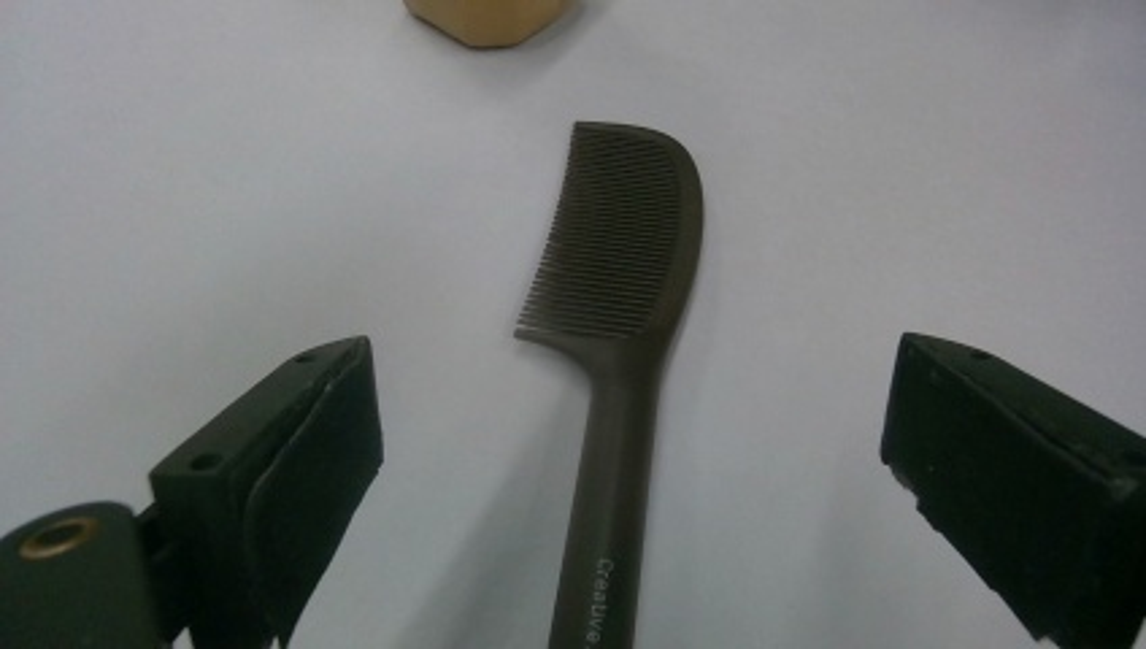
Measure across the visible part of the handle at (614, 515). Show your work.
True size ≈ 1.7 cm
Endpoints: (574, 510), (644, 519)
Size in the image = √((644 - 574)² + (519 - 510)²) = 71 px
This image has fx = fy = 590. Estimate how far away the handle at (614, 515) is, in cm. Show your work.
Depth = focal length · true size / size in the image = 590 · 1.7 / 71 = 14.1 cm
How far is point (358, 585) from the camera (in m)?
0.147
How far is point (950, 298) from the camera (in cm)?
20.6
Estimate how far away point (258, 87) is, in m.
0.234
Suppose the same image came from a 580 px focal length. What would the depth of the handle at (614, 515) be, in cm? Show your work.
Depth = focal length · true size / size in the image = 580 · 1.7 / 71 = 13.9 cm
